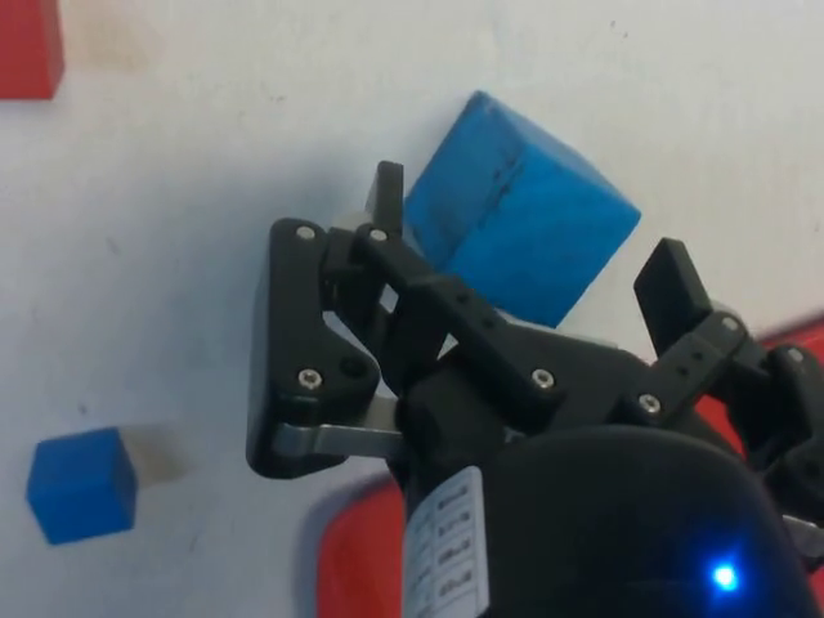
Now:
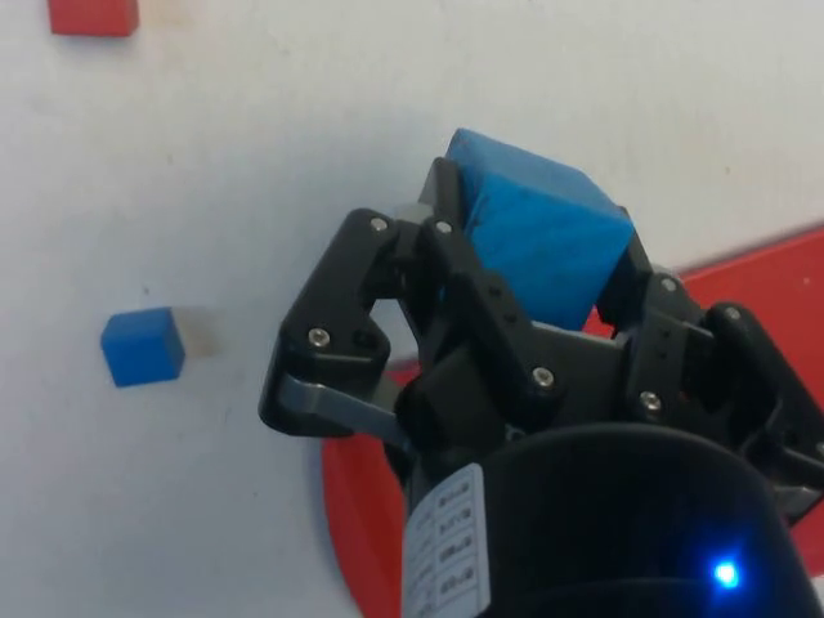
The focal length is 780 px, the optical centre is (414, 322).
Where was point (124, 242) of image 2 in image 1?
[49, 353]
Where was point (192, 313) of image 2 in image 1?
[144, 431]
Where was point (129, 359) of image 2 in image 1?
[67, 507]
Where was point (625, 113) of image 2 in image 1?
[708, 170]
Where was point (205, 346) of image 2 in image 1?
[164, 466]
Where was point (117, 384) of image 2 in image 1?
[54, 543]
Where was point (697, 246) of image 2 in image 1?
[766, 315]
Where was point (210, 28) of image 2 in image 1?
[170, 72]
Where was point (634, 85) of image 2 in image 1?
[723, 136]
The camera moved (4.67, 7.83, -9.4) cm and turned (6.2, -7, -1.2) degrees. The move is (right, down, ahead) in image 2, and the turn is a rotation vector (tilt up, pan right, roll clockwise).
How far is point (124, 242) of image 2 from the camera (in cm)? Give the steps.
Same point in image 1: (49, 353)
Lens distortion: small
Corrected for the turn = (49, 353) rotated by (-6.2, 7, 1.2) degrees = (155, 428)
Disparity in y = 428 - 242 = 186 px
Pixels from centre = 428 - 322 = 106 px
Depth = (focal length * move down - pixels from centre * move ahead) / disparity = (780 * 7.83 - 106 * (-9.4)) / 186 = (6107.4 - (-996.4)) / 186 = 7103.8 / 186 = 38.2 cm
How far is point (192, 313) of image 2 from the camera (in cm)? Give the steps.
Same point in image 1: (144, 431)
Lens distortion: small
Corrected for the turn = (144, 431) rotated by (-6.2, 7, 1.2) degrees = (240, 509)
Disparity in y = 509 - 313 = 196 px
Pixels from centre = 509 - 322 = 187 px
Depth = (focal length * move down - pixels from centre * move ahead) / disparity = (780 * 7.83 - 187 * (-9.4)) / 196 = (6107.4 - (-1757.8)) / 196 = 7865.2 / 196 = 40.1 cm
